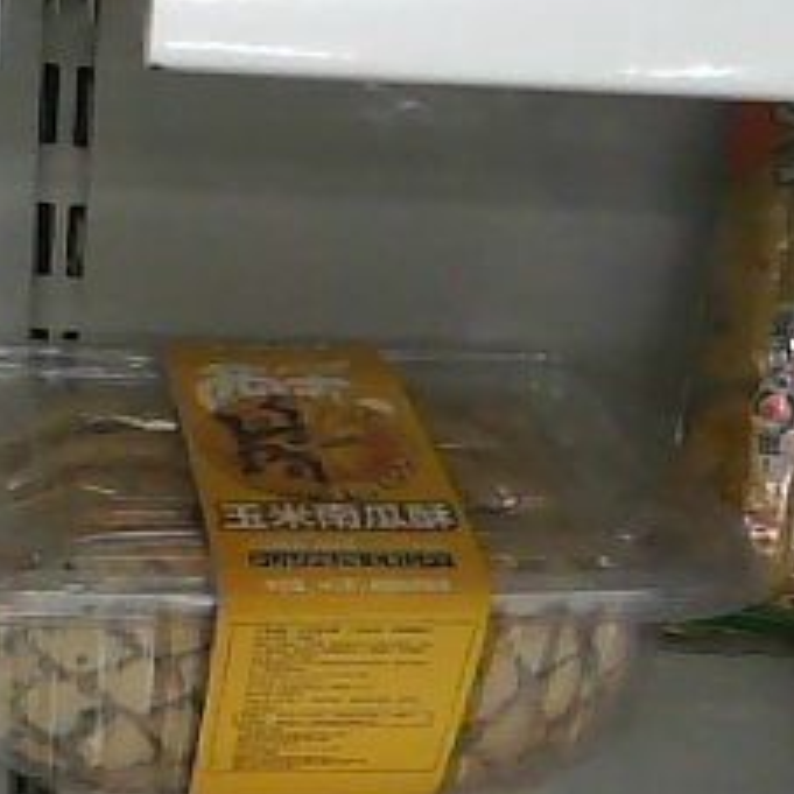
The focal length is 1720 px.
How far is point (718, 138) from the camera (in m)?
0.606
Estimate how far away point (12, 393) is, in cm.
53.2
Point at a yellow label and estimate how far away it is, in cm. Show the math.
Position in the image: (348, 564)
Edges: (218, 578), (483, 561)
Apparent size = √((483 - 218)² + (578 - 561)²) = 266 px
Physical size ≈ 7.1 cm
Distance from the camera = focal length · physical size / apparent size = 1720 · 7.1 / 266 = 45.9 cm
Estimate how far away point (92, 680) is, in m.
0.467
